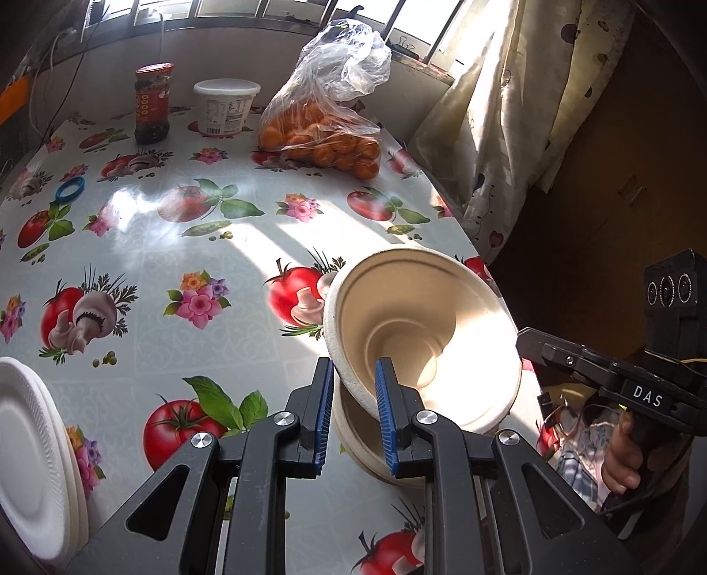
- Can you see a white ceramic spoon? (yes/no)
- no
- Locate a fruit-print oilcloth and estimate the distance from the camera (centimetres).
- <176, 265>, 21.7 cm
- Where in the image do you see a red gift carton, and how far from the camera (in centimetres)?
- not in view
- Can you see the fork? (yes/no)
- no
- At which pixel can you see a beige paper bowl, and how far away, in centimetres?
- <424, 336>, 19.7 cm
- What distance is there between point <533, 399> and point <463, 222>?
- 43.6 cm
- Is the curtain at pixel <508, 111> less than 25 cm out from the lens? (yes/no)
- no
